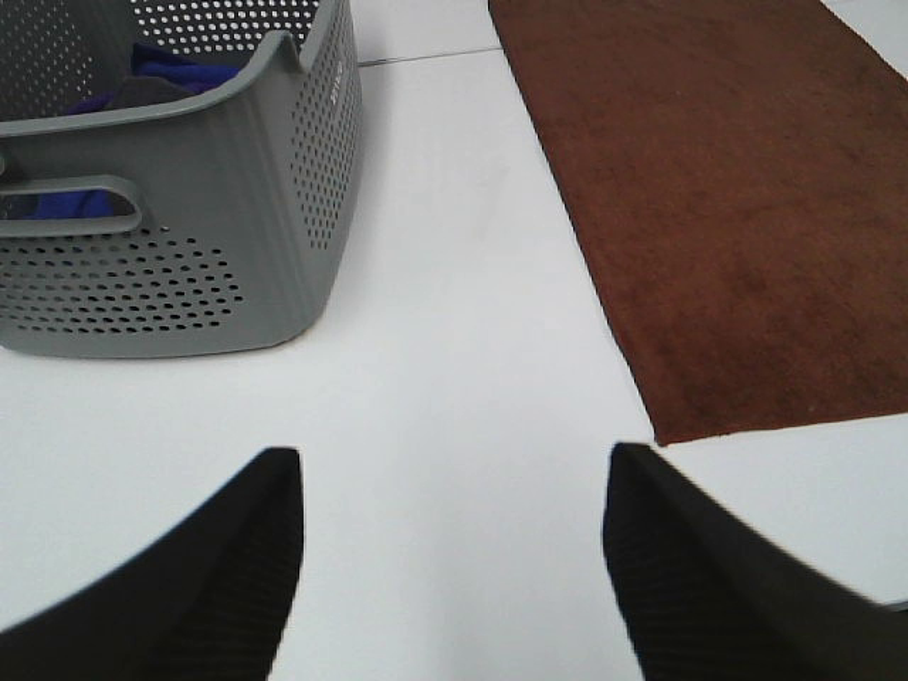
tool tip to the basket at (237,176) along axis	258 millimeters
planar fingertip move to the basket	105 millimeters left, then 9 millimeters up
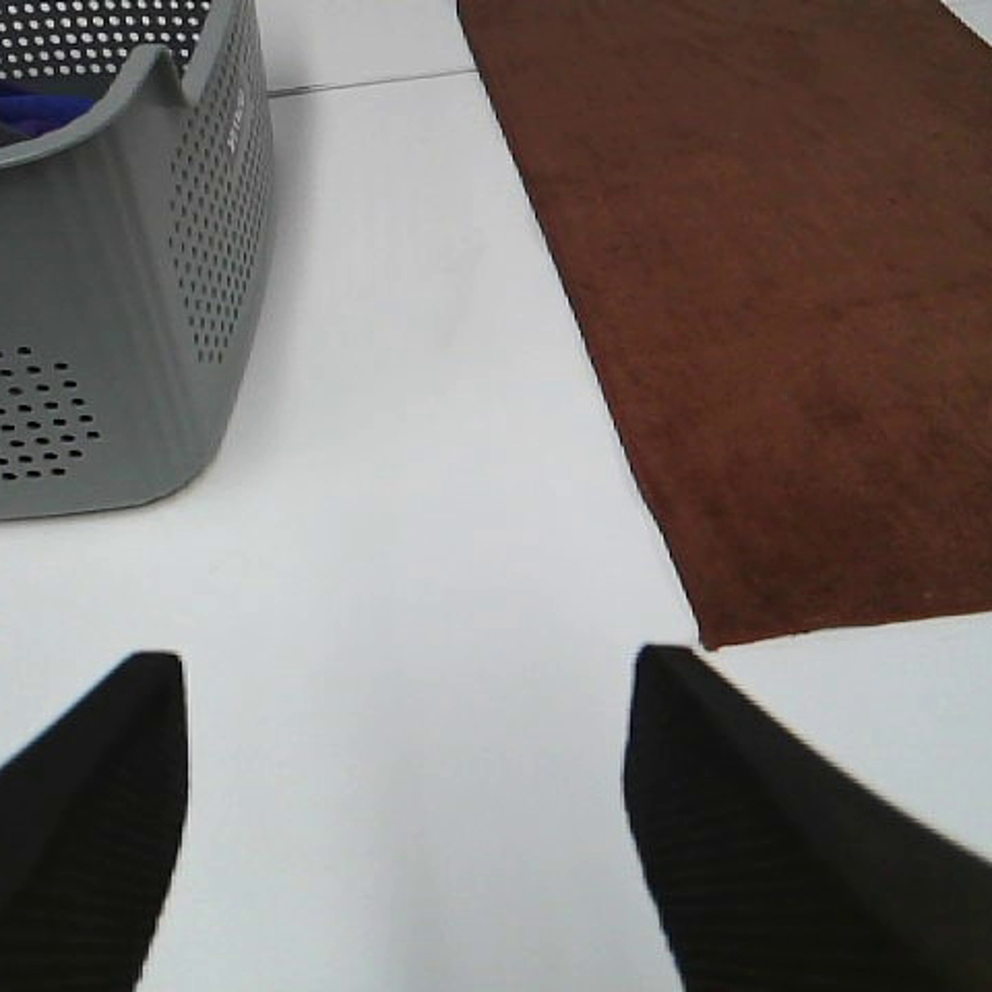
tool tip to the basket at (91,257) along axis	258 millimeters
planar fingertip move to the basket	105 millimeters left, then 9 millimeters up
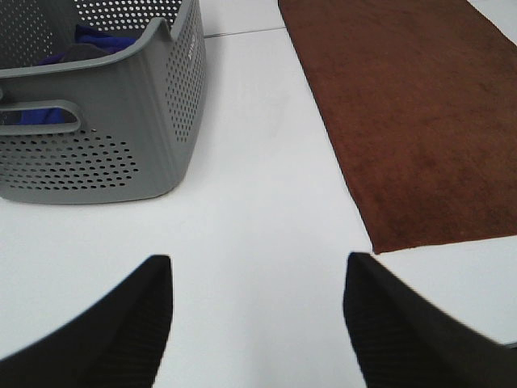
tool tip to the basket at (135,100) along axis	259 millimeters
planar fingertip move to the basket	105 millimeters left, then 9 millimeters up
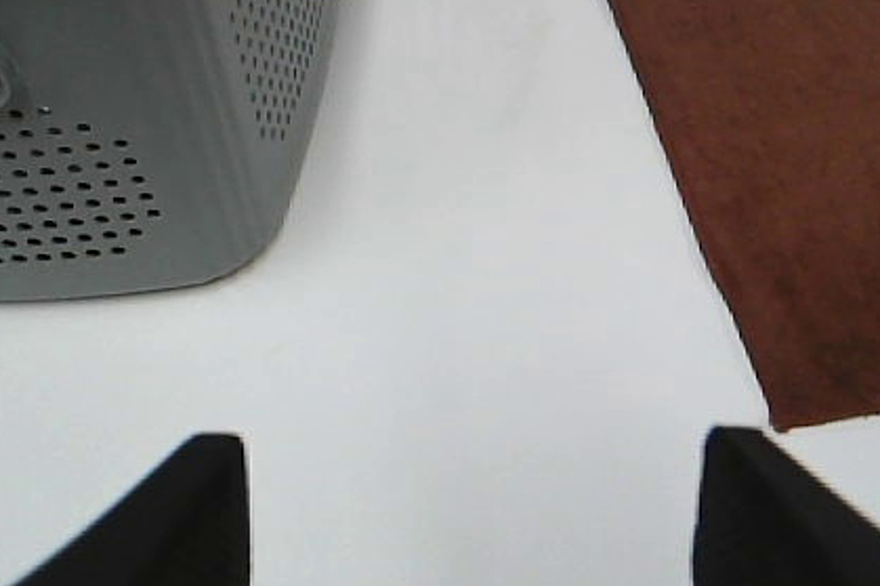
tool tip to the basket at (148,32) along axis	258 millimeters
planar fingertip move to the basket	106 millimeters left, then 9 millimeters up
